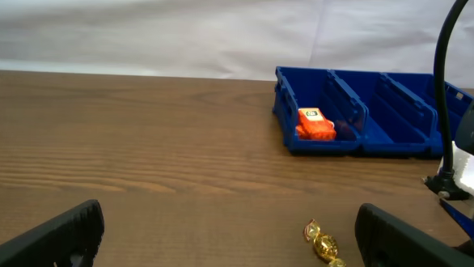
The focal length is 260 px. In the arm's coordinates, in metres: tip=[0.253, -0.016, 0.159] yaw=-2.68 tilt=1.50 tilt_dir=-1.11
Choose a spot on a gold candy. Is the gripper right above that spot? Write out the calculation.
Gold candy: pixel (322, 241)
Where the gripper would land: below the image
Offset right in the image ≈ 0.103 m
Offset up in the image ≈ 0.105 m
Image right, in the arm's axes = (cos(yaw), sin(yaw)) = (cos(-2.68), sin(-2.68)) = (-0.895, -0.445)
Image up, in the arm's axes = (-sin(yaw), cos(yaw)) = (0.445, -0.895)
Move = offset right * image right + offset up * image up = 0.103 * (-0.895, -0.445) + 0.105 * (0.445, -0.895) = (-0.045, -0.140) m
New position = tip + move = (0.253, -0.016) + (-0.045, -0.140) = (0.208, -0.156) m
Length of the move = sqrt((-0.045)^2 + (-0.140)^2) = 0.147 m
Lined up (within 0.02 m)? 0.147 >= 0.02, so no
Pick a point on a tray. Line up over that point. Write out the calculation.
Tray: pixel (359, 129)
Where the gripper would land: below the image
Offset right in the image ≈ 0.177 m
Offset up in the image ≈ 0.248 m
Image right, in the arm's axes = (cos(yaw), sin(yaw)) = (cos(-2.68), sin(-2.68)) = (-0.895, -0.445)
Image up, in the arm's axes = (-sin(yaw), cos(yaw)) = (0.445, -0.895)
Move = offset right * image right + offset up * image up = 0.177 * (-0.895, -0.445) + 0.248 * (0.445, -0.895) = (-0.048, -0.301) m
New position = tip + move = (0.253, -0.016) + (-0.048, -0.301) = (0.205, -0.317) m
Length of the move = sqrt((-0.048)^2 + (-0.301)^2) = 0.305 m
Already lined up (within 0.02 m)? 0.305 >= 0.02, so no
